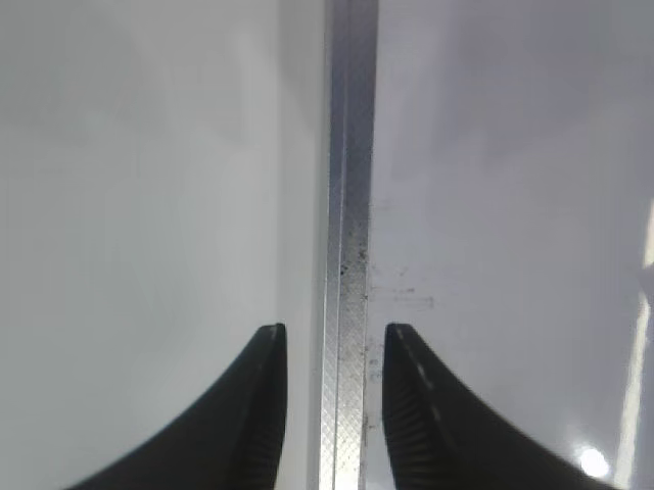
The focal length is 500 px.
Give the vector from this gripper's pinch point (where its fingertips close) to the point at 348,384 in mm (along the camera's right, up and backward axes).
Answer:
(6, -28, -85)

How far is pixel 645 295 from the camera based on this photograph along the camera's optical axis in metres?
0.217

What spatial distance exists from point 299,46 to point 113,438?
0.165 m

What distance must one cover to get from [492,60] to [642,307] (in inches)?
4.89

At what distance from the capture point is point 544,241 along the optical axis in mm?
207

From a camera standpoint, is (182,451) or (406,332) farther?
(406,332)

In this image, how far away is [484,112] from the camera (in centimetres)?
19.6

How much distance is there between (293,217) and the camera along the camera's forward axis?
0.194 m

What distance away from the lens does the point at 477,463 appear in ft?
0.217

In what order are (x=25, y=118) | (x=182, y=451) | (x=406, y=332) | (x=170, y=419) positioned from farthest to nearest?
(x=170, y=419)
(x=25, y=118)
(x=406, y=332)
(x=182, y=451)

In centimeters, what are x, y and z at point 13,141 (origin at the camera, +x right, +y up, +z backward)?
(-10.9, 3.0, -17.7)

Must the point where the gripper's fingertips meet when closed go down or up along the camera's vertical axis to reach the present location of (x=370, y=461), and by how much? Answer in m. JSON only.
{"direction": "down", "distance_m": 0.062}

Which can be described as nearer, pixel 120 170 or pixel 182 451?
pixel 182 451

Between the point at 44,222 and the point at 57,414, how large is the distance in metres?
0.073

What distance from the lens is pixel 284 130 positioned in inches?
7.45

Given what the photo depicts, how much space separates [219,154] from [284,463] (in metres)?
0.128

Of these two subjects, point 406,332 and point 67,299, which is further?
point 67,299

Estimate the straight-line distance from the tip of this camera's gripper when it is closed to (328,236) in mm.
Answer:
83

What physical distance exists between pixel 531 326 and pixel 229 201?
0.441 ft

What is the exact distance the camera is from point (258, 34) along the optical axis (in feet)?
0.602

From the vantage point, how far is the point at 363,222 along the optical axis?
19.6 cm

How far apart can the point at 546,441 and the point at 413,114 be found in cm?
15.3

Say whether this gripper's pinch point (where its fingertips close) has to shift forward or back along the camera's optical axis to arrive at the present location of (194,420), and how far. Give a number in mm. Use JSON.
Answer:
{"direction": "back", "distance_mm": 43}

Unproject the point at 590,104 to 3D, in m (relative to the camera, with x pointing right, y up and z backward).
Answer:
(0.105, 0.049, -0.201)

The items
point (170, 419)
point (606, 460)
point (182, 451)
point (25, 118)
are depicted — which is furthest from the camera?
point (606, 460)

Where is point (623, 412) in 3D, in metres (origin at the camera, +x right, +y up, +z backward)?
(0.131, -0.082, -0.224)

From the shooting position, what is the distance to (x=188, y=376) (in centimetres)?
19.7
